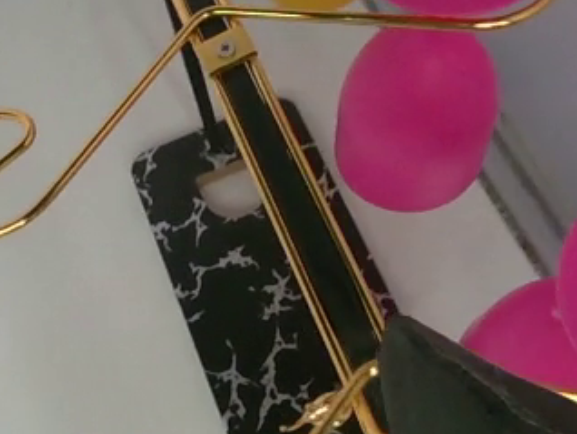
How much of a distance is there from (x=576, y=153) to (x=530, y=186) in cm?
4.0

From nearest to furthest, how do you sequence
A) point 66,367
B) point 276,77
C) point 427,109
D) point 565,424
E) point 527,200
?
point 565,424
point 427,109
point 66,367
point 527,200
point 276,77

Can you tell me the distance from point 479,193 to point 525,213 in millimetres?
34

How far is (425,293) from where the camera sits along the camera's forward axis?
1.701 feet

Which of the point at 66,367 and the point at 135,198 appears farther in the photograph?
the point at 135,198

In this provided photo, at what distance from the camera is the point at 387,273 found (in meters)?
0.526

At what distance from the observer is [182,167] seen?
0.549 meters

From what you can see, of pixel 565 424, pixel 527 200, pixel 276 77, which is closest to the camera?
pixel 565 424

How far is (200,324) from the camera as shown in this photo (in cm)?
50.0

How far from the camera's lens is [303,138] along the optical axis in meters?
0.563

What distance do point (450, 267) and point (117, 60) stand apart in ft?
1.080

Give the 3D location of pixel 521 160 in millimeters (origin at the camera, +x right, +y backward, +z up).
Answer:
(174, -565, 42)

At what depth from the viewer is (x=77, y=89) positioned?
0.606 meters

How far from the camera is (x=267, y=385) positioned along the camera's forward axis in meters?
0.481

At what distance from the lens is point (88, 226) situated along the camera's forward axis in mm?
554

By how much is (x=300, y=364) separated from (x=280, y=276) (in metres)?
0.064

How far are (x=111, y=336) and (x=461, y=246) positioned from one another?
0.869 feet

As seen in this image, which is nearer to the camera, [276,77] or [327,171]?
[327,171]

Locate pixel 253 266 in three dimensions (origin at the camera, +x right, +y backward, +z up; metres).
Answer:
(-0.026, -0.514, -0.036)

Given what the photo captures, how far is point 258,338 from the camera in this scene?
49.4 cm

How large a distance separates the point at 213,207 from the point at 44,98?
0.197m

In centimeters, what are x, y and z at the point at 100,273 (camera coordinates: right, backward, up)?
(-14.6, -53.7, -4.4)
